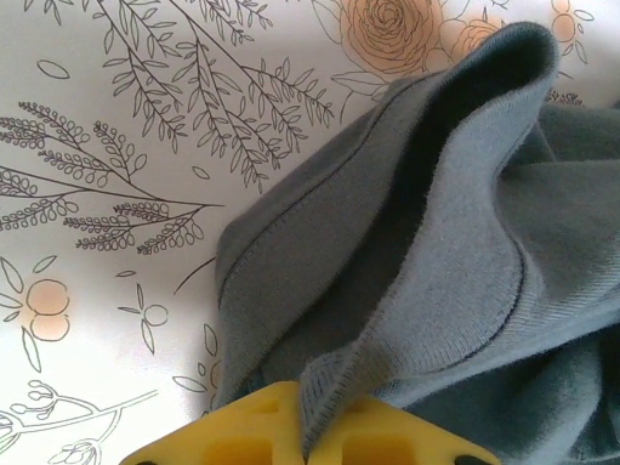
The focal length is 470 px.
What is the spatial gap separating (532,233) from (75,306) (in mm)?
121

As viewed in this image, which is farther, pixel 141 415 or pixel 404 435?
pixel 141 415

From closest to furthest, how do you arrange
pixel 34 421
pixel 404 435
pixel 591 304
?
pixel 404 435 < pixel 591 304 < pixel 34 421

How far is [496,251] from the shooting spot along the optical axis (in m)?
0.099

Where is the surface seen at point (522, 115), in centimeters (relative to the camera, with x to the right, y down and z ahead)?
(5.3, -2.9, 12.0)

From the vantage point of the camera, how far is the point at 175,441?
0.226 ft

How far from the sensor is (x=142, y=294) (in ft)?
0.446

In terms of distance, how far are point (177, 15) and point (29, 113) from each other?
0.049m

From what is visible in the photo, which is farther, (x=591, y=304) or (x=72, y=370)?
(x=72, y=370)

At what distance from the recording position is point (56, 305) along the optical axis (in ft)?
0.419

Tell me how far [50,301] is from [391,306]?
9.5cm

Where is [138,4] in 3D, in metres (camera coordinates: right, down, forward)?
(-0.048, -0.064, 0.130)

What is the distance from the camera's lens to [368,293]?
0.133 m

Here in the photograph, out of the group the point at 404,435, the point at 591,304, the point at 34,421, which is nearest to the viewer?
the point at 404,435

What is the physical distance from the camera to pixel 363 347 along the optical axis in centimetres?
8.1

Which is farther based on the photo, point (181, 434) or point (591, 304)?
point (591, 304)

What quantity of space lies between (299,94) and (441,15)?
0.063 meters

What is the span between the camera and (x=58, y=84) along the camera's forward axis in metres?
0.124

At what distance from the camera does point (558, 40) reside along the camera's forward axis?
19.0 cm

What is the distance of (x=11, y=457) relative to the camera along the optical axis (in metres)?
0.126

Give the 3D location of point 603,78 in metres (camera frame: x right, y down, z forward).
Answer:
(0.124, -0.065, 0.201)

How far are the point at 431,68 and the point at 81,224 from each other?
126mm

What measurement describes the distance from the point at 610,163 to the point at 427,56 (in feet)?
0.226
